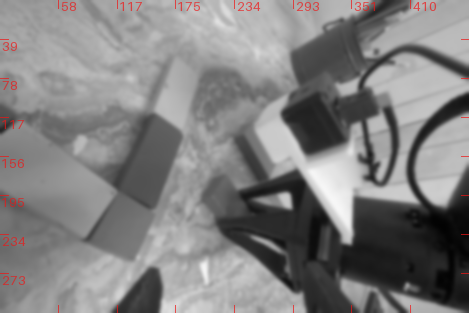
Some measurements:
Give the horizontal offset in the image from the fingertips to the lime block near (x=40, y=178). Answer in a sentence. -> Lining my fingers up with the lime block near (x=40, y=178) takes a sideways move of 0.097 m to the left.
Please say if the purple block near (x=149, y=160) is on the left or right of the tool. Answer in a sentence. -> From the hand's current position, the purple block near (x=149, y=160) is to the left.
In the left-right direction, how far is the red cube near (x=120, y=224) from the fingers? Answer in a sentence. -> I need to move sideways to line up with the red cube near (x=120, y=224), and the move is 0.067 m to the left.
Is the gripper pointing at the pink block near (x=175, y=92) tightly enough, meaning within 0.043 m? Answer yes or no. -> no
